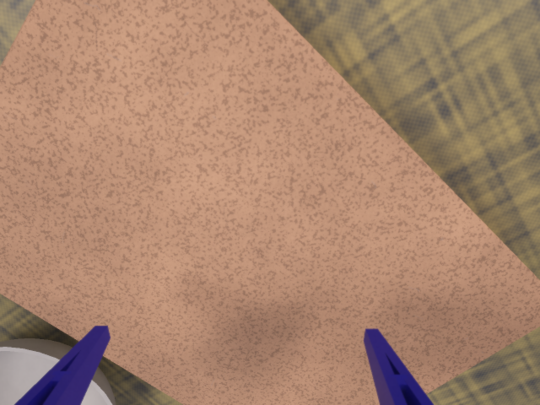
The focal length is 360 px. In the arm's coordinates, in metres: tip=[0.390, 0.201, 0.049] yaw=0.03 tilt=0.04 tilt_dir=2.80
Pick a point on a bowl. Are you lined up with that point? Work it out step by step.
Bowl: pixel (35, 367)
Spot straight below the gripper: (247, 273)
Gap right in the image ≈ -0.145 m
Gap up in the image ≈ -0.109 m
Image right, in the arm's axes = (cos(yaw), sin(yaw)) = (cos(0.03), sin(0.03)) = (1.000, 0.030)
Image up, in the arm's axes = (-sin(yaw), cos(yaw)) = (-0.030, 1.000)
Move = gap right × image right + gap up × image up = -0.145 × (1.000, 0.030) + (-0.109) × (-0.030, 1.000) = (-0.142, -0.113) m
Goal = tip + move = (0.390, 0.201) + (-0.142, -0.113) = (0.248, 0.088) m
Distance to move = √((-0.142)² + (-0.113)²) = 0.181 m
Lined up (within 0.02 m)? 0.181 ≥ 0.02, so no
